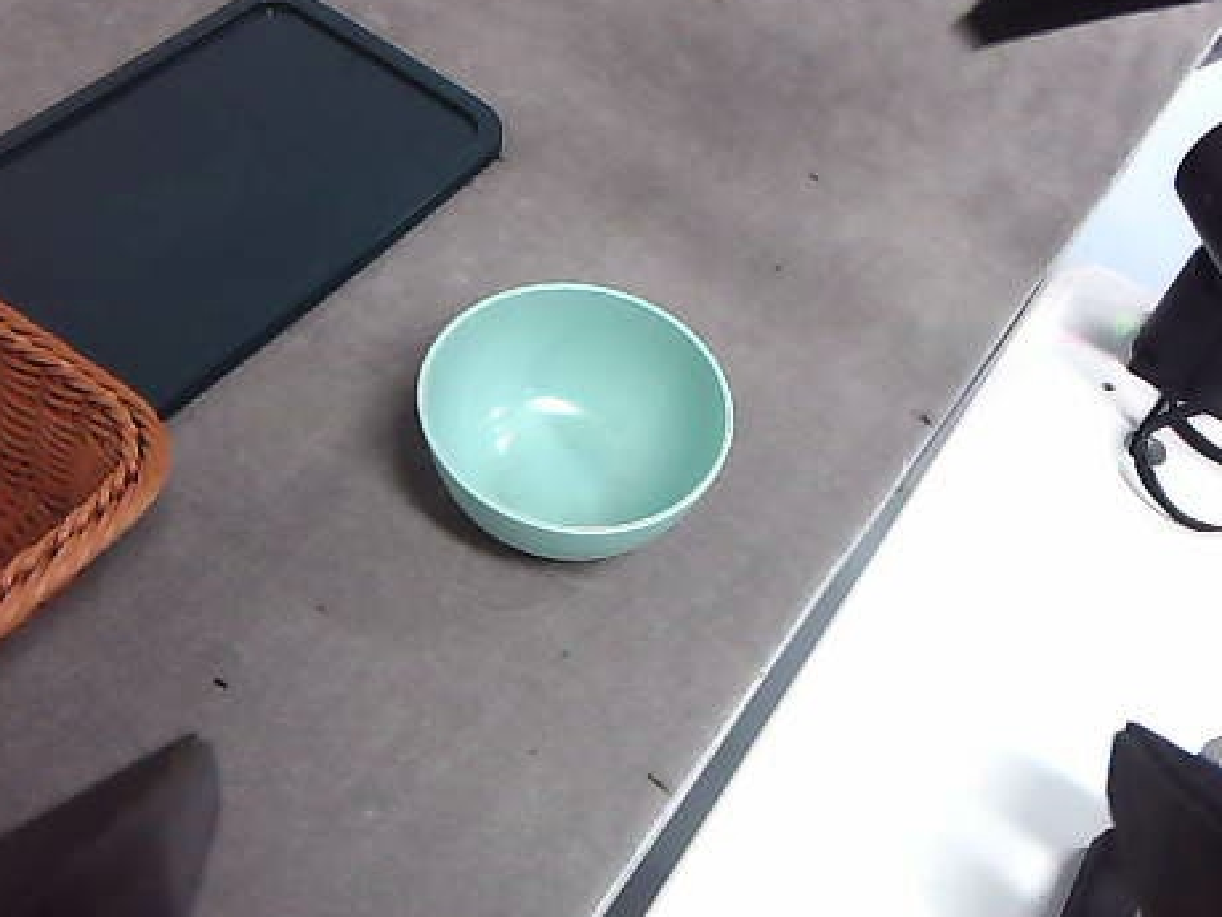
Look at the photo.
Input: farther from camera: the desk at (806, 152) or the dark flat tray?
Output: The desk
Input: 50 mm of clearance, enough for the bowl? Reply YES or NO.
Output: NO
